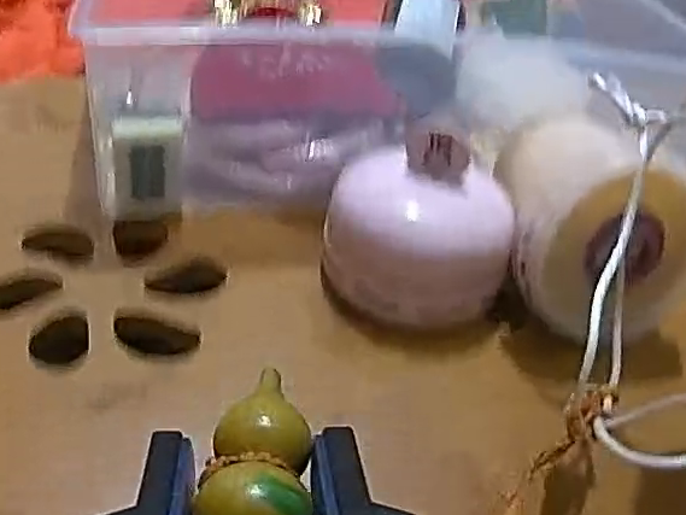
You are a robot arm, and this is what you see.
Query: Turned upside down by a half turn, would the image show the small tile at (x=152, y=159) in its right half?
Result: yes
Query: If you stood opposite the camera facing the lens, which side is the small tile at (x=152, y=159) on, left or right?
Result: right
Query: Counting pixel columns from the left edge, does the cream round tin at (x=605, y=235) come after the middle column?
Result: yes
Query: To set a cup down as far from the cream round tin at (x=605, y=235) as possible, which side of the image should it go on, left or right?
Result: left
